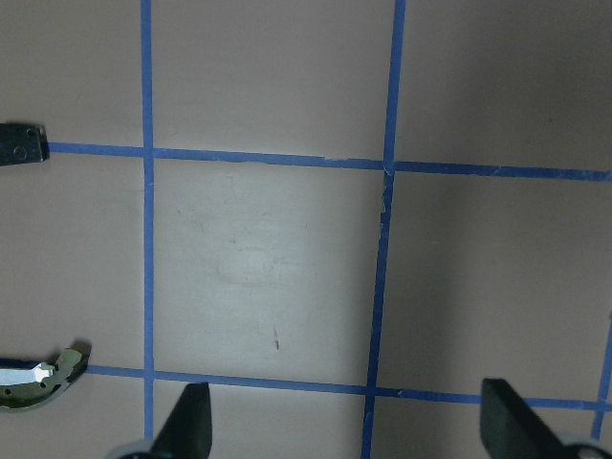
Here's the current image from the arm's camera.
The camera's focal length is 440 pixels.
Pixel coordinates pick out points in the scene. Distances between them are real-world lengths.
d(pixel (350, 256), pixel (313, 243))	4.1 centimetres.
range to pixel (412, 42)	41.7 centimetres.
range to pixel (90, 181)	45.4 centimetres.
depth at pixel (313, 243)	45.3 centimetres.
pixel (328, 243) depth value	45.2 centimetres.
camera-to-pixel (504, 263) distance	44.7 centimetres.
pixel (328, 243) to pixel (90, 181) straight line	25.2 centimetres.
